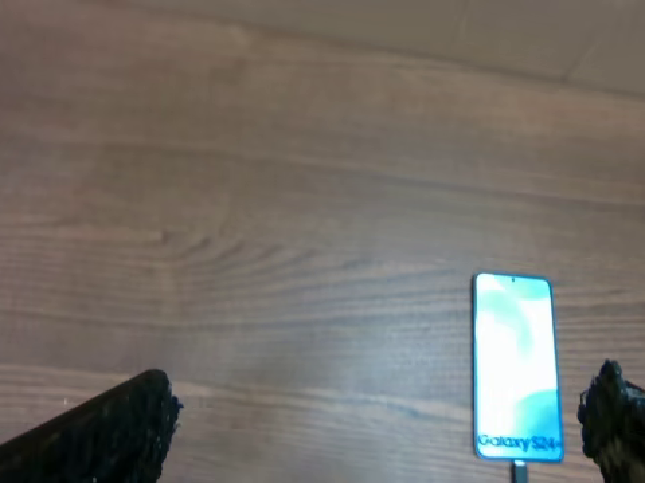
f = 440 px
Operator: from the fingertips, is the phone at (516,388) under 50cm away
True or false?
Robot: True.
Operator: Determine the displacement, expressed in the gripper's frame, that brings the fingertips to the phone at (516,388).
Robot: 11.0cm to the right, 20.3cm down, 20.8cm forward.
